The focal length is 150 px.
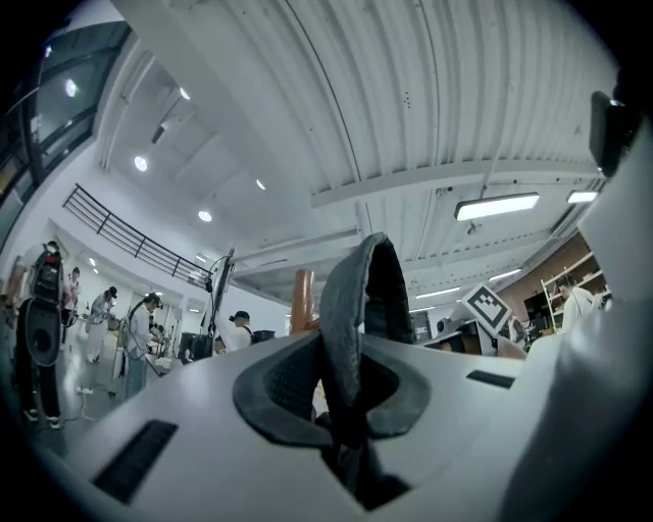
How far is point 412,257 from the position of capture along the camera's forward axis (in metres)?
2.420

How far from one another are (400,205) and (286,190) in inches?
46.35

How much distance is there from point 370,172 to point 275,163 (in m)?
0.793

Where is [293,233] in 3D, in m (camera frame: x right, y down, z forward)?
(-0.418, -0.337, 1.929)

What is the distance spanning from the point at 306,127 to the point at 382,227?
1.364m

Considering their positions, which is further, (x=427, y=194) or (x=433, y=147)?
(x=427, y=194)

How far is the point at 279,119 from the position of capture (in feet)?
2.612

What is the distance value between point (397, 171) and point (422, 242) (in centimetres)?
129.4

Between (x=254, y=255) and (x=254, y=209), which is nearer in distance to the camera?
(x=254, y=255)

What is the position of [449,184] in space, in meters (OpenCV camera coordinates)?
(1.057, -0.655, 1.031)

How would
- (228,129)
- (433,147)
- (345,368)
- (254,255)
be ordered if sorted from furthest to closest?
1. (433,147)
2. (228,129)
3. (254,255)
4. (345,368)

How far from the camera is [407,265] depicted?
98.49 inches

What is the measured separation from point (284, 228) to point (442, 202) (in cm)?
187.0

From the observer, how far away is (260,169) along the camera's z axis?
1123 millimetres

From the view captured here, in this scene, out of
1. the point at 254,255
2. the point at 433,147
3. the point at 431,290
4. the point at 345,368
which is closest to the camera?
the point at 345,368

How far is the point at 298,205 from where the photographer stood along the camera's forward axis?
150.6cm

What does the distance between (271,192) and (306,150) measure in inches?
20.63

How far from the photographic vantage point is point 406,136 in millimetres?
882

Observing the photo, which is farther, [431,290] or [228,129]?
[431,290]

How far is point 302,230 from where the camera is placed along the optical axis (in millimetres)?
1876

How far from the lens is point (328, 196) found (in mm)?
1332

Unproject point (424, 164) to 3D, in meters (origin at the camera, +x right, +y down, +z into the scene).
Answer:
(0.851, -0.826, 1.066)

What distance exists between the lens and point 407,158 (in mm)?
1043
